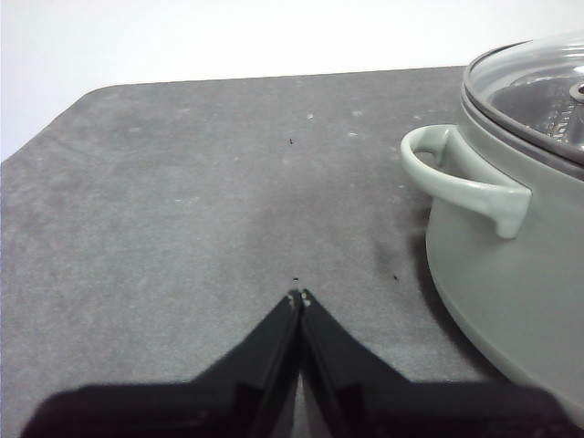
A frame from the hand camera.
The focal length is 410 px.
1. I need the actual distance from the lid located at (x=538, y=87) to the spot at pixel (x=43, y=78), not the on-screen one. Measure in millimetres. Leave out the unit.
774
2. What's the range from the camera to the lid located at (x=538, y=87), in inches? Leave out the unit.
10.9
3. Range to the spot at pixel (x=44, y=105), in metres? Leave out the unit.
0.754
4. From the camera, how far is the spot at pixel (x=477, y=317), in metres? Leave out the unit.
0.220
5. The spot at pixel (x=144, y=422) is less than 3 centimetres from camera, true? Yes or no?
no
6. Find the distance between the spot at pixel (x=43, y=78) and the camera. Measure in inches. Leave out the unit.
28.7
